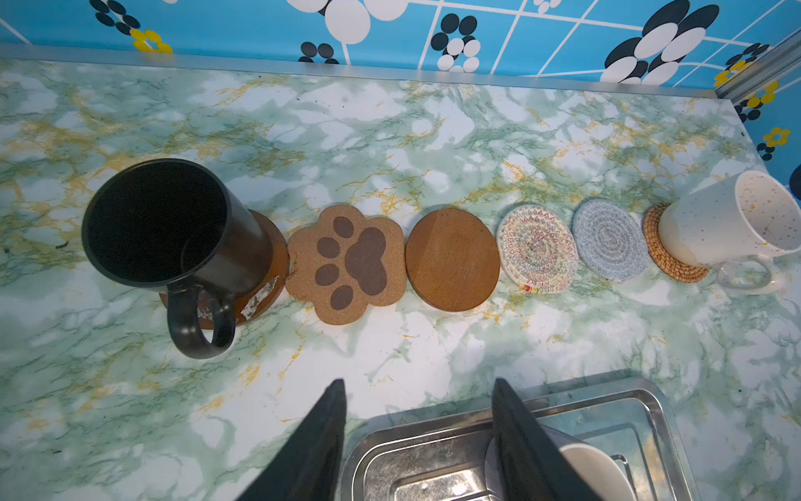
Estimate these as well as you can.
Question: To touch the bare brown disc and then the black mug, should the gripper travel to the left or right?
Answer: left

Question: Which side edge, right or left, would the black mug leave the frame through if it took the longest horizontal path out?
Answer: right

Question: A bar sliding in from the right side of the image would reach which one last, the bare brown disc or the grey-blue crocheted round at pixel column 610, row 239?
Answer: the bare brown disc

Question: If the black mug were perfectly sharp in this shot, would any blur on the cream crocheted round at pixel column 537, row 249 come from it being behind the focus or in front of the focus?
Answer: behind the focus

